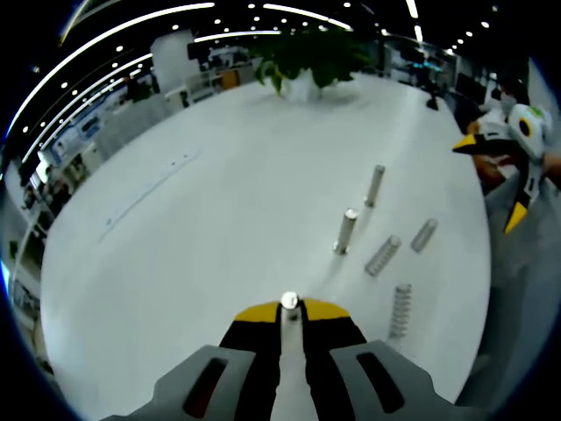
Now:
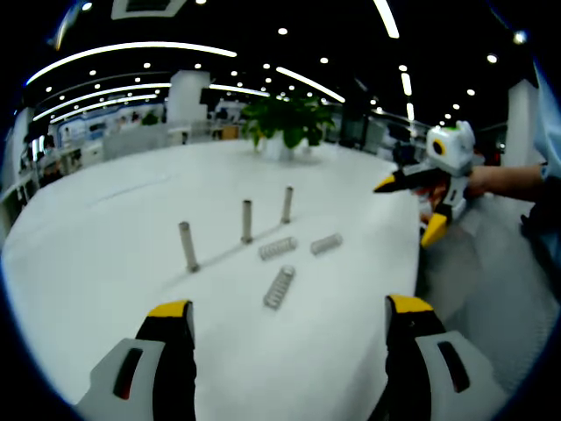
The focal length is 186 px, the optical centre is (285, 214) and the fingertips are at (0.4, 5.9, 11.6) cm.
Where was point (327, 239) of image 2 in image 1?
[425, 230]
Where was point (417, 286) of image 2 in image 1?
[492, 264]
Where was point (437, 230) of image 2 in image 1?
[519, 220]
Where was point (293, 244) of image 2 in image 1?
[394, 244]
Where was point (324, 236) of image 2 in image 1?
[421, 224]
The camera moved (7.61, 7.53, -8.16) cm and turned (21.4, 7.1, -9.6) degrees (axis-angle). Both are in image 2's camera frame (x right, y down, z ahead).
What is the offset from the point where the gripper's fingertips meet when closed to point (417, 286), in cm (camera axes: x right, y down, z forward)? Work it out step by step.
Match in image 1: (492, 264)
Lens distortion: too large to triangulate
Depth ≈ 20.1 cm
Right of the camera ≈ 18.7 cm
Down from the camera ≈ 10.2 cm
Offset = (right, down, depth) - fingertips = (18.7, 10.2, 20.1) - (0.4, 5.9, 11.6) = (18.3, 4.3, 8.5) cm
Would the fingertips close on that exact spot? no
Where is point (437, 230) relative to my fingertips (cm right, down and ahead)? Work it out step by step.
Match in image 1: (519, 220)
Lens distortion: too large to triangulate
Depth ≈ 17.1 cm
Right of the camera ≈ 18.6 cm
Down from the camera ≈ 1.9 cm
Offset = (right, down, depth) - fingertips = (18.6, 1.9, 17.1) - (0.4, 5.9, 11.6) = (18.2, -4.0, 5.5) cm
Would the fingertips close on that exact spot? no
